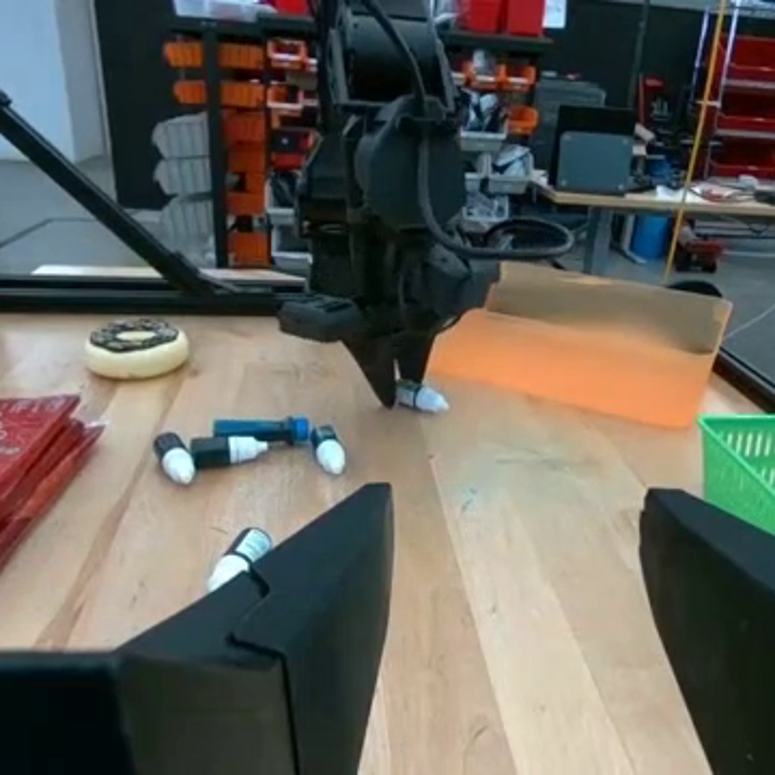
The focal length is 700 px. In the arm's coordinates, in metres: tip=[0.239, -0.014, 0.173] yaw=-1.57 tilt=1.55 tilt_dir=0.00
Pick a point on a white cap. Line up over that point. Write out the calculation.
White cap: pixel (427, 399)
Spot straight below the gripper: below the picture
Offset right in the picture ≈ -0.020 m
Offset up in the picture ≈ 0.421 m
Picture right, in the arm's axes = (cos(yaw), sin(yaw)) = (cos(-1.57), sin(-1.57)) = (0.001, -1.000)
Picture up, in the arm's axes = (-sin(yaw), cos(yaw)) = (1.000, 0.001)
Move = offset right × picture right + offset up × picture up = -0.020 × (0.001, -1.000) + 0.421 × (1.000, 0.001) = (0.421, 0.020) m
Target = tip + move = (0.239, -0.014) + (0.421, 0.020) = (0.660, 0.006) m
Distance to move = √(0.421² + 0.020²) = 0.421 m
Lined up before moving (within 0.02 m)? 0.421 ≥ 0.02, so no
